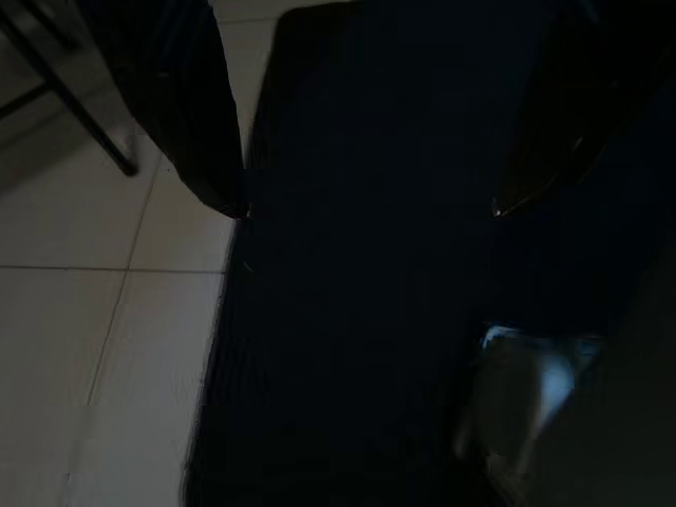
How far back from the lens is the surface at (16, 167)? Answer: Approximately 84.9cm.
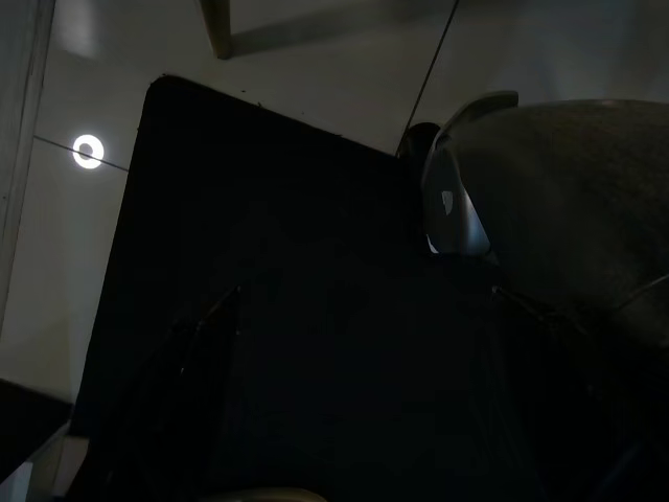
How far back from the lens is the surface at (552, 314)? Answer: Approximately 8.8cm.
